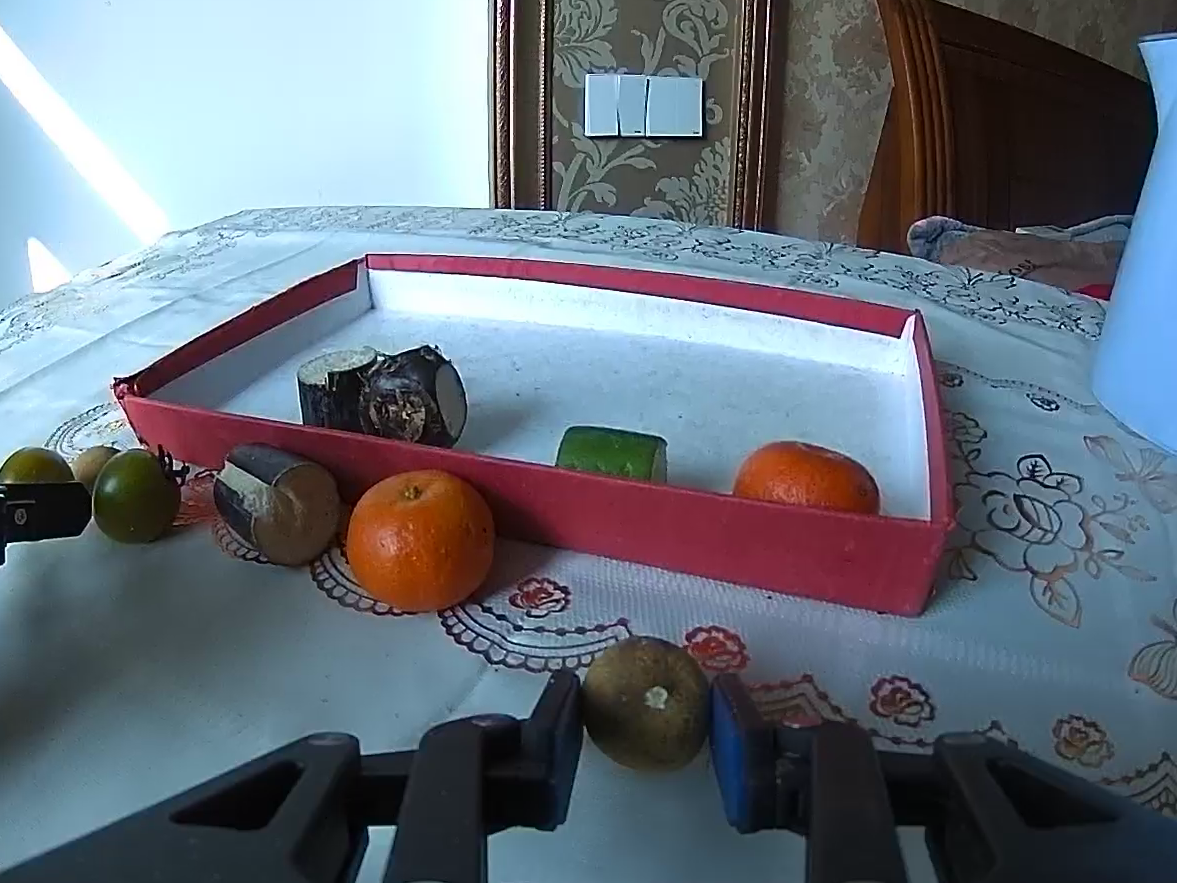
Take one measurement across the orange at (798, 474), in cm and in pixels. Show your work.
Actual span ~ 4.2 cm
Opposite edges: (740, 466), (877, 485)
Span in the image = sqrt((877 - 740)**2 + (485 - 466)**2) = 138 px
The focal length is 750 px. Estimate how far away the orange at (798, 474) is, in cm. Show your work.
Distance from the camera = focal length * actual span / span in the image = 750 * 4.2 / 138 = 22.8 cm
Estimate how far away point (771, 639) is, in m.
0.202
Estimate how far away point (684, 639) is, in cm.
20.1
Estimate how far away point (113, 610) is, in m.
0.196
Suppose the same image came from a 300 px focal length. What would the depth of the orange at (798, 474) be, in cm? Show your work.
Distance from the camera = focal length * actual span / span in the image = 300 * 4.2 / 138 = 9.1 cm
